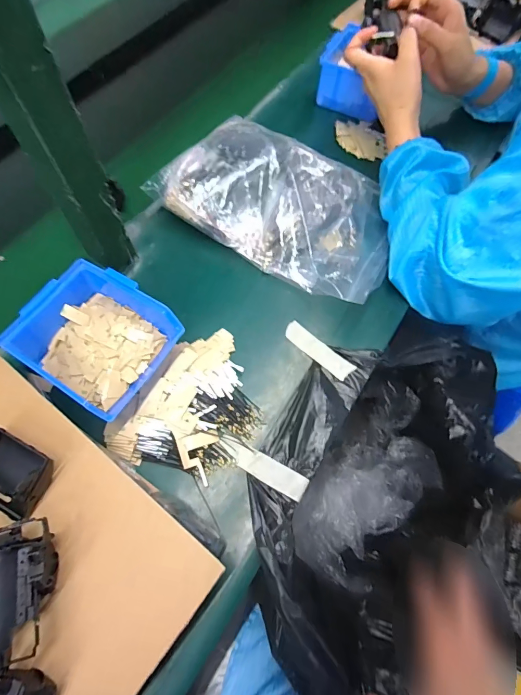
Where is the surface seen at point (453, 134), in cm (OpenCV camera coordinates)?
(30.6, -33.9, 62.2)

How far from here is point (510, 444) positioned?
115.7 centimetres

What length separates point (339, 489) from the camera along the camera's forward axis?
0.59m

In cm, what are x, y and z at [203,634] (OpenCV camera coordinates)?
(-4.7, 23.4, 28.7)

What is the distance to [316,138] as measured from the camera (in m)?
0.58

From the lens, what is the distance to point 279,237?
456mm

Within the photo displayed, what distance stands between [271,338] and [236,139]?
9.78 inches

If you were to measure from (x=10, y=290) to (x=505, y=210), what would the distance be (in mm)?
571

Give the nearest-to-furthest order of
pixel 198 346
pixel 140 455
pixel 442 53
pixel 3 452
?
pixel 3 452, pixel 140 455, pixel 198 346, pixel 442 53

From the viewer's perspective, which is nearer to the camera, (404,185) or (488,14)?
(404,185)

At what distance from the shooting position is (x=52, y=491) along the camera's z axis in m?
0.28

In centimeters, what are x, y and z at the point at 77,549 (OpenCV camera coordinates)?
(-14.0, 15.5, 26.7)

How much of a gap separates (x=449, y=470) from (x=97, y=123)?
750mm

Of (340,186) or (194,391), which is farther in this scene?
(340,186)

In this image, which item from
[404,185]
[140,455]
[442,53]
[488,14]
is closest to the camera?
[140,455]

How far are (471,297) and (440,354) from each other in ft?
0.36

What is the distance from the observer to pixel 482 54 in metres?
0.54

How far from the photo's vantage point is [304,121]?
589 millimetres

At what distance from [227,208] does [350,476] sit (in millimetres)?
452

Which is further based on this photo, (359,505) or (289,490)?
(359,505)

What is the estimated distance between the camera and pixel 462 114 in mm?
616

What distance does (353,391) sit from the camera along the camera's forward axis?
15.55 inches

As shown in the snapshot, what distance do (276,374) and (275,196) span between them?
0.21 metres
